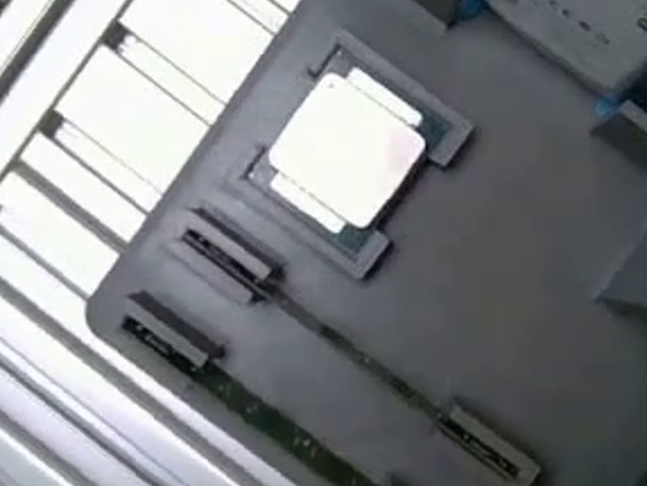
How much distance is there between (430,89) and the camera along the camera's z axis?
1.024 feet

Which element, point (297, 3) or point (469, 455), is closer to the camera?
point (469, 455)

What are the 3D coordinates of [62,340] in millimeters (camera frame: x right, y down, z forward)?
(-97, 36, 329)

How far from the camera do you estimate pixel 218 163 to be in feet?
1.040

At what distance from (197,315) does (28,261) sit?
0.069 m

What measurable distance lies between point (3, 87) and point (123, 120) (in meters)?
0.049

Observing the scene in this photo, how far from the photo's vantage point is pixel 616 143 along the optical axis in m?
0.302

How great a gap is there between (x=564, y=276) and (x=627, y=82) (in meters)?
0.068

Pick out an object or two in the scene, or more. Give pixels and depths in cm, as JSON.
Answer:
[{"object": "ram", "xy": [283, 430], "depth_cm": 29.7}]

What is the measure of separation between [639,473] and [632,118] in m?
0.122

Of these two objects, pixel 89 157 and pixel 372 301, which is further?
pixel 89 157

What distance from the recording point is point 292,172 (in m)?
0.300

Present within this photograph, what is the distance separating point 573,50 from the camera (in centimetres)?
28.6

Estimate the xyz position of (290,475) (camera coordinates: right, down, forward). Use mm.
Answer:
(-12, 83, 311)

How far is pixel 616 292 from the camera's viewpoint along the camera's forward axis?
290mm

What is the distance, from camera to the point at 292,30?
31.7 cm

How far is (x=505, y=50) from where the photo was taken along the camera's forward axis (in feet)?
1.020
